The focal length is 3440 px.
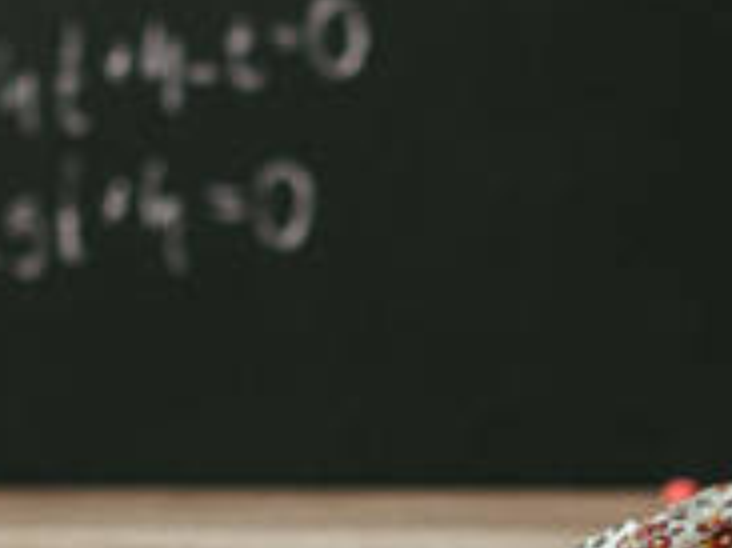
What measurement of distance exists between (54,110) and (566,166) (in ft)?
1.34

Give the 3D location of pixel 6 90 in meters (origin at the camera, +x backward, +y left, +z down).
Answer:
(-2.74, 0.29, -0.15)

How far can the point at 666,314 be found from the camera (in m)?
2.69

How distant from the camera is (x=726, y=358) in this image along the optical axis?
268cm

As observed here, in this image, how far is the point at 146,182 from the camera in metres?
2.73

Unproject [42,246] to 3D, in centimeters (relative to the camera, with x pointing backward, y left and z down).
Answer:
(-275, 26, -2)

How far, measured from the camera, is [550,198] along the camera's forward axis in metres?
2.69

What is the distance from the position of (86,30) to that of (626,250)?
18.1 inches

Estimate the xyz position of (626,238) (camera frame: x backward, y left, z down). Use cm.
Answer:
(-269, -20, -3)

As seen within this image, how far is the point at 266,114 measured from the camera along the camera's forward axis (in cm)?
271

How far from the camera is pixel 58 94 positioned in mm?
2734

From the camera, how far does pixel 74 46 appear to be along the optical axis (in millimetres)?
2729

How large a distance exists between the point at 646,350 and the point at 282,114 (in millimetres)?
341

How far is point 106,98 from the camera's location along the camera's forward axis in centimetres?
273

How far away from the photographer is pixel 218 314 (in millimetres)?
2737
